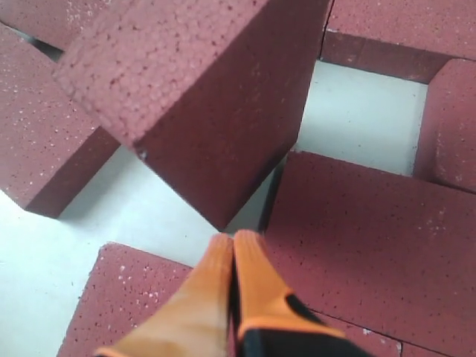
In the wrist camera image, the vertical offset of the tall brick at column 405, row 39 from the gripper's pointing line is 0.060 m up.
In the left-right direction, the low brick at column 445, row 160 is displaced from the claw by 0.169 m to the right.
Depth-wise, along the approach, the low brick at column 445, row 160 lies in front of the fingers by 0.174 m.
Looking through the camera, the tall brick at column 405, row 39 is about 0.332 m away.
Relative to the jaws, the side-to-side position of the tall brick at column 405, row 39 is 0.155 m to the right.
